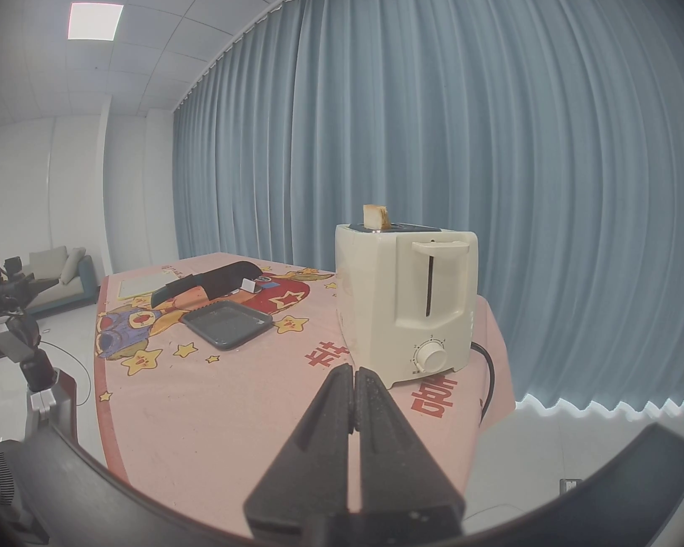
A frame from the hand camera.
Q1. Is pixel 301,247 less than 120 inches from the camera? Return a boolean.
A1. true

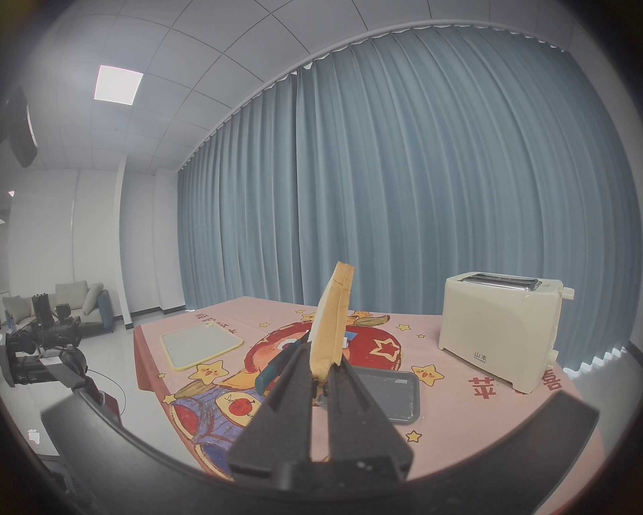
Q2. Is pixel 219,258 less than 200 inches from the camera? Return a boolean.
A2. true

